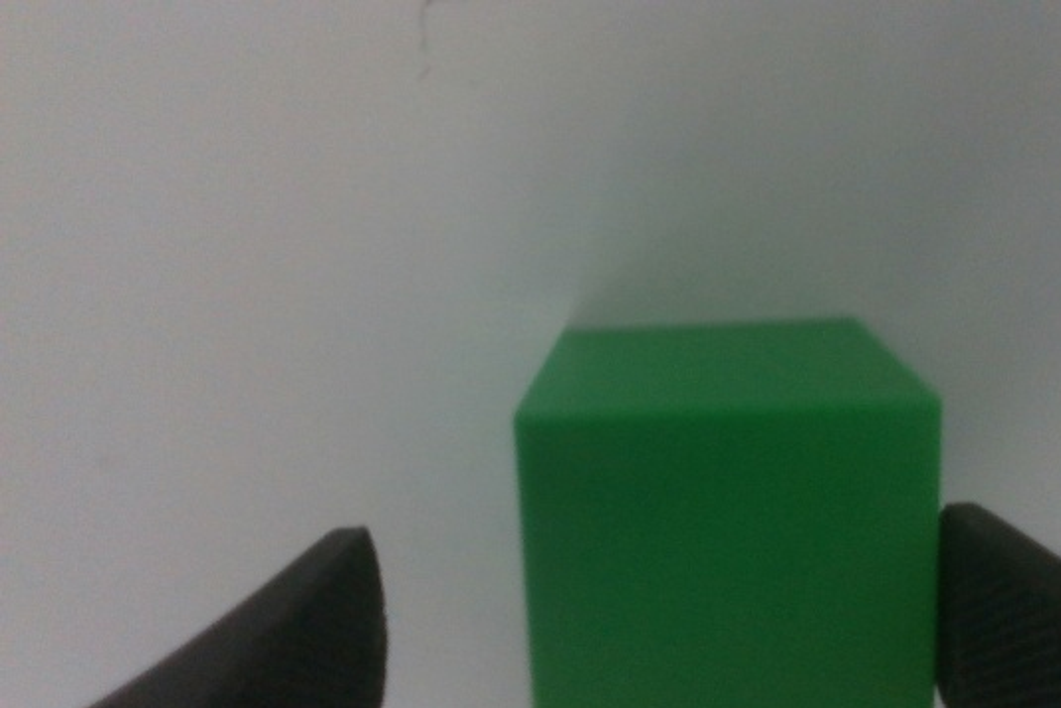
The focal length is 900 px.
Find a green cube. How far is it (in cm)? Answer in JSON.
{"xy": [728, 443], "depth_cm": 10.9}
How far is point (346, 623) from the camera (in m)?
0.106
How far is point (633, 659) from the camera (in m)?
0.114
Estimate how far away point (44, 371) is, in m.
0.165
